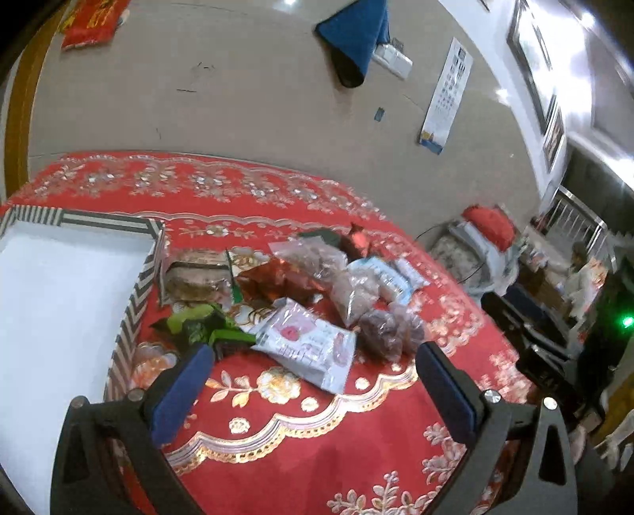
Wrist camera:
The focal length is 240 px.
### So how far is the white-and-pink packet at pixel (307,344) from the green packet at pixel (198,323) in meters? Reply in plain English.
approx 0.079m

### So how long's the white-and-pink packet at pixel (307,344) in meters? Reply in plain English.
About 0.075m, I think.

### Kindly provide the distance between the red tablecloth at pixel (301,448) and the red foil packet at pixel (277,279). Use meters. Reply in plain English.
Approximately 0.130m.

